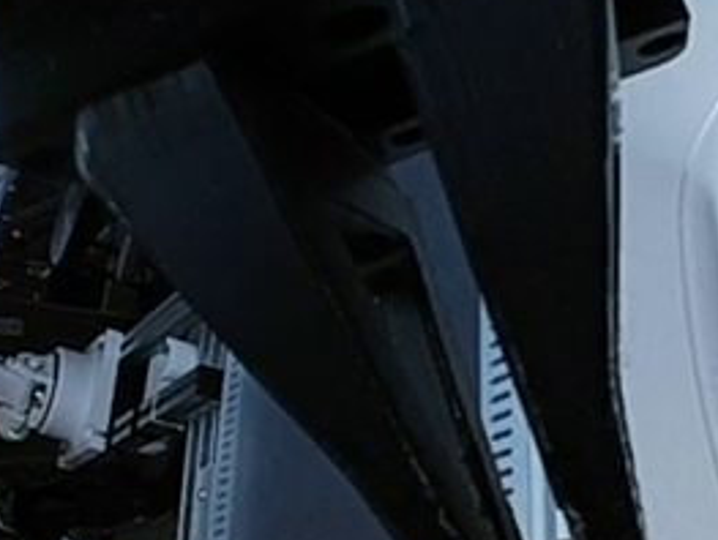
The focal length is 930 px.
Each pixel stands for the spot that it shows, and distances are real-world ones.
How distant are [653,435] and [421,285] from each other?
253 millimetres

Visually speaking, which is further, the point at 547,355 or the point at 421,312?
the point at 421,312

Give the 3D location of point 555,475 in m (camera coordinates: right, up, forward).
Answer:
(0.020, -0.021, 0.093)

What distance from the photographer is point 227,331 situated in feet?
0.31

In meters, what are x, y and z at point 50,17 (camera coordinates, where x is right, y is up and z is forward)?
(-0.034, 0.026, 0.094)

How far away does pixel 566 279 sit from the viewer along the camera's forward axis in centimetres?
8.7

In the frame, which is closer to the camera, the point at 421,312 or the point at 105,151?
the point at 105,151

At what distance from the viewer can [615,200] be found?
0.09 m

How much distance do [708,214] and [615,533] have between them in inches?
13.50

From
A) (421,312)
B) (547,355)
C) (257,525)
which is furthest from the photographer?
(257,525)

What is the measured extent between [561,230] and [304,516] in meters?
0.59

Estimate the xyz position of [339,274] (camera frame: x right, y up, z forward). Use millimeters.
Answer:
(-2, 0, 95)

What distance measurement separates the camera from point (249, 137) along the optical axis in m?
0.09

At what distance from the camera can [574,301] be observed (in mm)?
88

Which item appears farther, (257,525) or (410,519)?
(257,525)

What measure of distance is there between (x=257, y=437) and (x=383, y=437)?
0.68m

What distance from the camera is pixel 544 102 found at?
0.08 meters

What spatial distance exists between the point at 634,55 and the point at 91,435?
102.0cm

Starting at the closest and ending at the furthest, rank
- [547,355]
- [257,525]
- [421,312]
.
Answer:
[547,355] < [421,312] < [257,525]

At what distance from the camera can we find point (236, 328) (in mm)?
94

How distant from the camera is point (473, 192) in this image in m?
0.09

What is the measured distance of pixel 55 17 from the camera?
0.09 metres

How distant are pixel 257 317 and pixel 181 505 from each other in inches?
32.19
